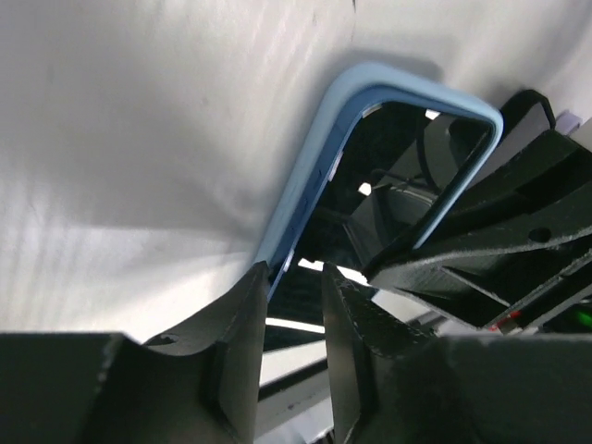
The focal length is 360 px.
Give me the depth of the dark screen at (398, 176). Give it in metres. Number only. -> 0.149
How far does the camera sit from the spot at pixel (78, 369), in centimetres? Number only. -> 3.2
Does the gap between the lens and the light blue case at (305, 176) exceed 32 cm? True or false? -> false
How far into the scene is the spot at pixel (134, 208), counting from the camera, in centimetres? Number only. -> 10.5
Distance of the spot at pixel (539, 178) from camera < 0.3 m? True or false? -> true
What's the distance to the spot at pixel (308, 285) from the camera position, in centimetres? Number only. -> 17.5
